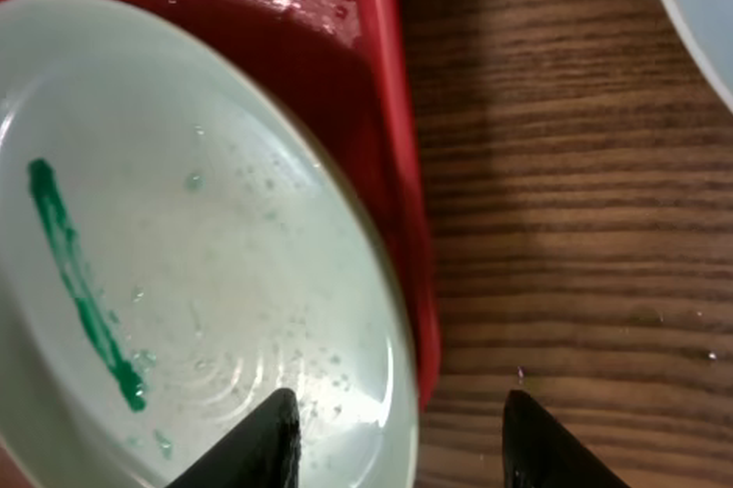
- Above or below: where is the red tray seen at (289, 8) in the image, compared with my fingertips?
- The red tray seen at (289, 8) appears above the fingertips in the image.
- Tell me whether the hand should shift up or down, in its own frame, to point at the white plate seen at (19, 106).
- To aim directly at the white plate seen at (19, 106), the end effector must shift, in its own frame, up.
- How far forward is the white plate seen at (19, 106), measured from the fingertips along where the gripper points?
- In the gripper's forward direction, the gap from the tips to the white plate seen at (19, 106) measures 0.079 m.
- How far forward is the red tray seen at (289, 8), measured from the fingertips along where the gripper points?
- In the gripper's forward direction, the gap from the tips to the red tray seen at (289, 8) measures 0.055 m.
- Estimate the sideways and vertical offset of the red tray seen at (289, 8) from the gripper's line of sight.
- The lateral and vertical move bringing the gripper in line with the red tray seen at (289, 8) is 0.026 m to the left and 0.069 m up.
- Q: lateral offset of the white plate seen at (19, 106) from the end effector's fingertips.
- To be in line with the white plate seen at (19, 106), the fingertips should slide 0.115 m to the left.
